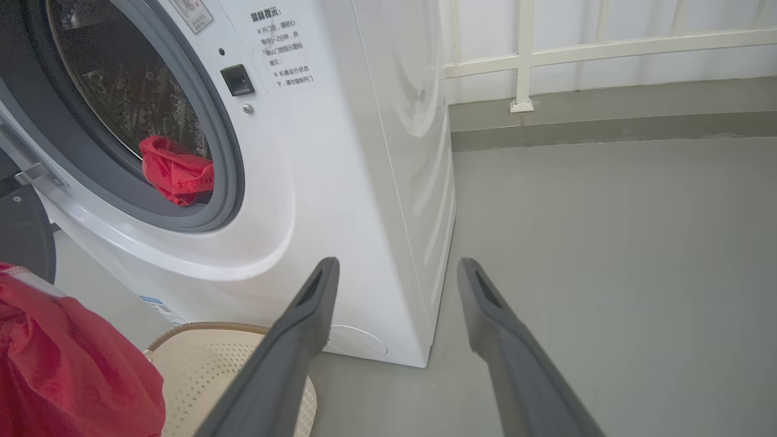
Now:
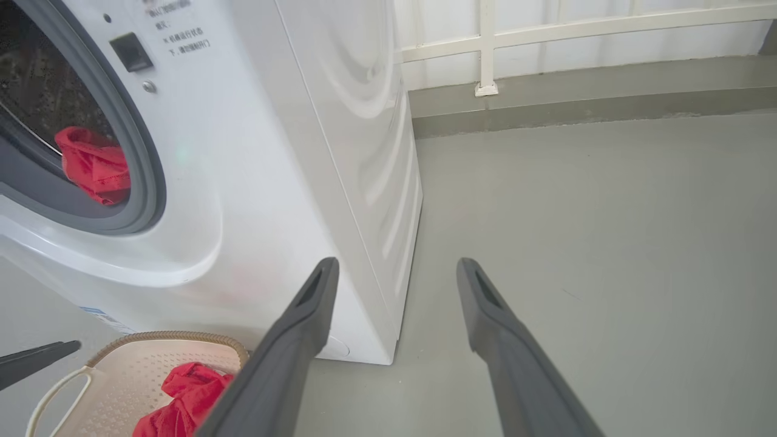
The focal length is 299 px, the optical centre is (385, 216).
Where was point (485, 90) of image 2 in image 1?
[520, 106]
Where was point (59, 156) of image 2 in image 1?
[140, 161]
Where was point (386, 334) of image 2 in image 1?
[423, 338]
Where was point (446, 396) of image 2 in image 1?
[479, 401]
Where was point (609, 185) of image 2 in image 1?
[646, 204]
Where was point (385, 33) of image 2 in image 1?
[433, 57]
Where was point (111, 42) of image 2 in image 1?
[222, 71]
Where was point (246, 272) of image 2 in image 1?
[305, 270]
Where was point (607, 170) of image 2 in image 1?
[645, 190]
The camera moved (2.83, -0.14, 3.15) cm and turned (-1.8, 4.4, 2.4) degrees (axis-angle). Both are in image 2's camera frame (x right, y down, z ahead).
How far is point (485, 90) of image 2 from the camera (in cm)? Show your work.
In image 1: (520, 106)
Lens distortion: small
Without the rotation = (520, 106) rotated by (1.8, -4.4, -2.4) degrees = (490, 94)
Disparity in x = 490 - 485 = 5 px, too small to triangulate
Depth ≈ 88.6 cm
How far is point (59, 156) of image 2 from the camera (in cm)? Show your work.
In image 1: (140, 161)
Lens distortion: too large to triangulate
Depth ≈ 38.7 cm
